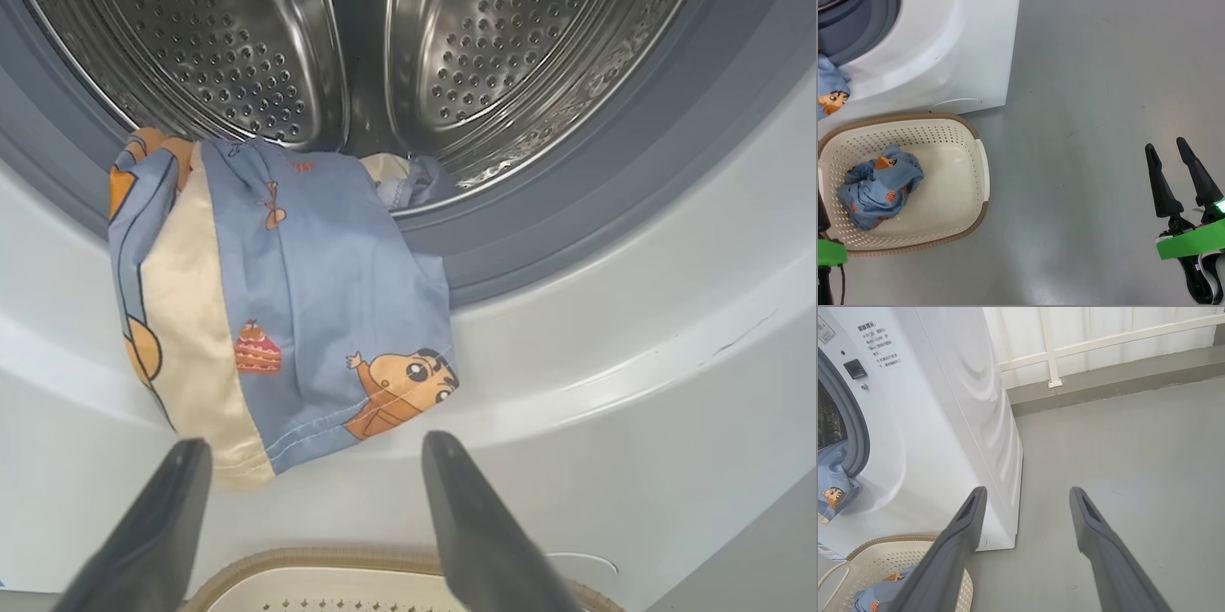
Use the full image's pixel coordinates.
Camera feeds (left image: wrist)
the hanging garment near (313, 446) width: 0.130 meters
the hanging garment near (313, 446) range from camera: 0.226 meters
